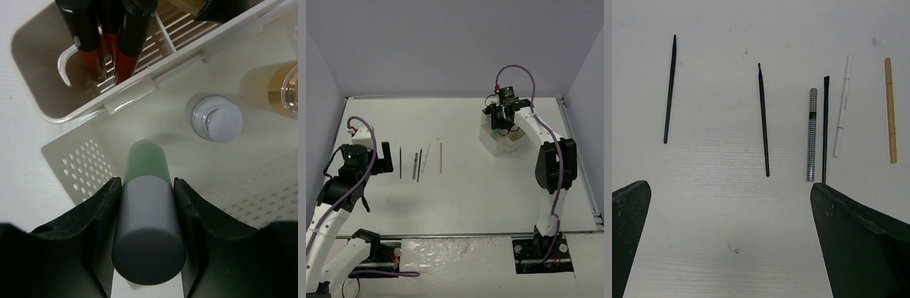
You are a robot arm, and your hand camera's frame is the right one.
Query: Where along the depth axis is the black brush at column 763, row 120, counting from the camera in cm? Use a full sentence.
Result: The range from the camera to the black brush at column 763, row 120 is 37.5 cm.
Query: the thin black liner at column 825, row 127 less than 60 cm from the end effector fingertips
Result: Yes.
Query: Quick check: the tan pencil at column 890, row 109 or the black pencil at column 669, row 88, which is closer to the claw? Use a full sentence.
Result: The fingertips lie closer to one of the tan pencil at column 890, row 109 and the black pencil at column 669, row 88: the black pencil.
